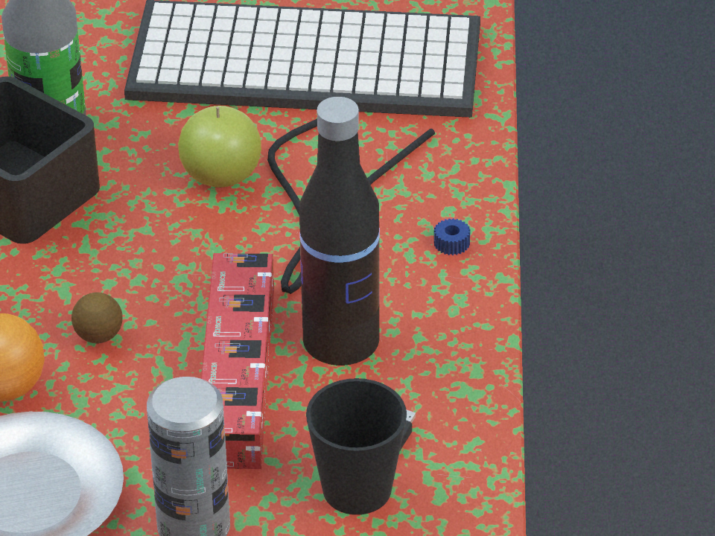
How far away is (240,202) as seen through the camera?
216.5cm

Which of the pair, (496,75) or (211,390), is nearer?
(211,390)

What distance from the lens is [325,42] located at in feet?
7.533

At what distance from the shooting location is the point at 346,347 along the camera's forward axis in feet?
6.597

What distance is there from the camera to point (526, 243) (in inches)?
127.13

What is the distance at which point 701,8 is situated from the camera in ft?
11.742

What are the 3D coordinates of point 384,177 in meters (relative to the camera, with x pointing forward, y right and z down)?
(2.187, 0.023, -0.076)

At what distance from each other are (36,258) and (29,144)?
0.136 metres

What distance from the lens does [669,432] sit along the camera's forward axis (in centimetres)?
299.0

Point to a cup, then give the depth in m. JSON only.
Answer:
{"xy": [356, 442], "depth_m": 1.931}

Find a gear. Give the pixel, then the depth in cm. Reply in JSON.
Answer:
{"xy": [451, 237], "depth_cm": 211.1}

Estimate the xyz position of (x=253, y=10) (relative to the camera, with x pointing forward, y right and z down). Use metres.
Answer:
(2.330, -0.093, -0.230)

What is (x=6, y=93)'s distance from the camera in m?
2.185

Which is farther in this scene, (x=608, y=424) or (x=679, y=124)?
(x=679, y=124)

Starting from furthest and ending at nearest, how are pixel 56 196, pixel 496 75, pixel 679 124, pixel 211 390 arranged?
pixel 679 124 > pixel 496 75 > pixel 56 196 > pixel 211 390

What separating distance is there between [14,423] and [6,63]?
0.456m

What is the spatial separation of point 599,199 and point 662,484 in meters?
0.486

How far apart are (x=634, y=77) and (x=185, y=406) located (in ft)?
5.800

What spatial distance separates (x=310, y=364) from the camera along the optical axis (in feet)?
6.643
